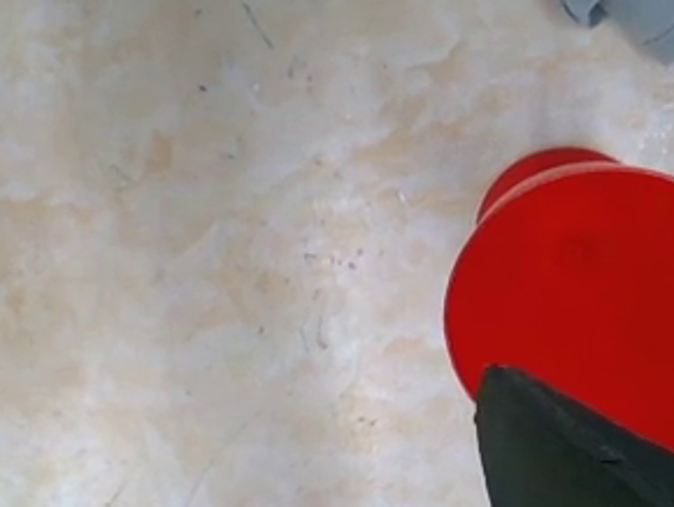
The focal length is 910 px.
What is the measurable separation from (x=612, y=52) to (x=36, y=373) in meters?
0.319

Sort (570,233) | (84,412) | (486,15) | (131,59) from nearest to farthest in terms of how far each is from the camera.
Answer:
(570,233)
(486,15)
(131,59)
(84,412)

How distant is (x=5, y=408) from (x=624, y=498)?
0.432 m

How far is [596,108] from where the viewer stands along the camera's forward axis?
0.401m

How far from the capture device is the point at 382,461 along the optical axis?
440 mm

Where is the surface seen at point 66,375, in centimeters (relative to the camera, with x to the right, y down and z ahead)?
(-14.2, 6.4, 46.4)

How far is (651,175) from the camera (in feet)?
0.783

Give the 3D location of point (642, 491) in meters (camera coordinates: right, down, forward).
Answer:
(0.031, 0.024, 0.095)

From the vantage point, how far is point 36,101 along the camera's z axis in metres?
0.446

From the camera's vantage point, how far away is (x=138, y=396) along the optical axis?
458 mm

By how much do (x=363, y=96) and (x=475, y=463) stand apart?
178mm

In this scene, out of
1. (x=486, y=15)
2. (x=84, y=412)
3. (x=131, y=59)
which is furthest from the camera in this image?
(x=84, y=412)

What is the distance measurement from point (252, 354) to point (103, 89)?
0.149 m

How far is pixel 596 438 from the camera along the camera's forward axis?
0.365ft

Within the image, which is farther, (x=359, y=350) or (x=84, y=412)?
(x=84, y=412)

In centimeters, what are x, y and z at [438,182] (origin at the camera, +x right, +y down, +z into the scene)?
(4.5, -3.2, 41.7)

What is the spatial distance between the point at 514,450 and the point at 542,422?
12 mm

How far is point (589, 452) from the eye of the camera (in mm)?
107

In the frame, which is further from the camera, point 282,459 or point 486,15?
point 282,459

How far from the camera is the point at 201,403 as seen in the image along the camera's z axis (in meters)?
0.452

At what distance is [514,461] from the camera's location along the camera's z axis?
0.133 meters

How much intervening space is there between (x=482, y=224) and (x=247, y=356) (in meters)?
0.220

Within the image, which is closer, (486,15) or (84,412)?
(486,15)
